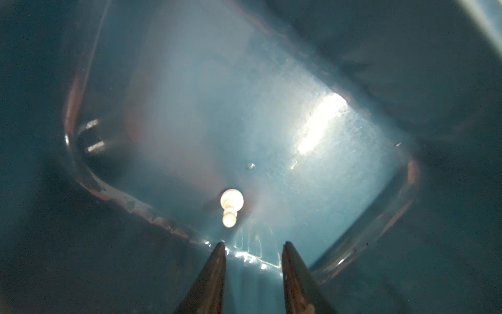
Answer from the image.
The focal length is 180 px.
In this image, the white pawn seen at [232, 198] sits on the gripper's left.
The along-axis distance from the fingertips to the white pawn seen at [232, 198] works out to 3.3 cm.
